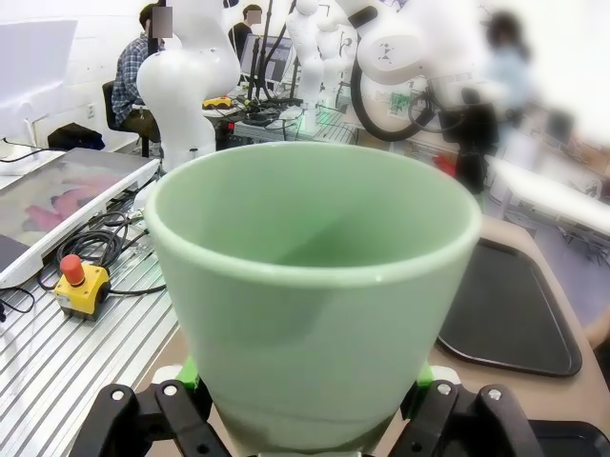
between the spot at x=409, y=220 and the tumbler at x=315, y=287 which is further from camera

The spot at x=409, y=220

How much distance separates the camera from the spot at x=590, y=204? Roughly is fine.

126 cm

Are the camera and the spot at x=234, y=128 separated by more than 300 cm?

No

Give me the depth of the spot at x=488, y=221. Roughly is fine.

76 cm

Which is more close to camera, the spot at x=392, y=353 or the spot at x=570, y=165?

The spot at x=392, y=353

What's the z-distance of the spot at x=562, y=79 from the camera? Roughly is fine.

340 cm

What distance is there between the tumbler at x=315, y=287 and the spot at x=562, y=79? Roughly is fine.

532 cm

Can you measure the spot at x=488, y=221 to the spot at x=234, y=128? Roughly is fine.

134 cm

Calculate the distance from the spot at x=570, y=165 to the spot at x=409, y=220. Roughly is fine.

424 cm

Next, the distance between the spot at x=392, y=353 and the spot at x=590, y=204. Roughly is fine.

182 cm

